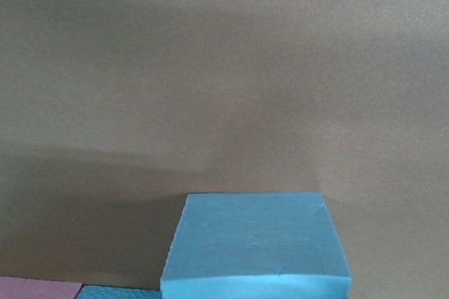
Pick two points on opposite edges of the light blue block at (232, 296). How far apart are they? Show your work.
Actual size ≈ 5.9 cm
Opposite edges: (163, 296), (346, 296)
Apparent size = 346 − 163 = 183 px
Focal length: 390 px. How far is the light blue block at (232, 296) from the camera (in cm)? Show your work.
Depth = focal length × actual size / apparent size = 390 × 5.9 / 183 = 12.6 cm
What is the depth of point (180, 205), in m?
0.176
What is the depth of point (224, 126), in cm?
16.0
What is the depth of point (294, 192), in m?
0.174
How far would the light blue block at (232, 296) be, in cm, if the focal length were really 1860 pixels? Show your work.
Depth = focal length × actual size / apparent size = 1860 × 5.9 / 183 = 60.0 cm
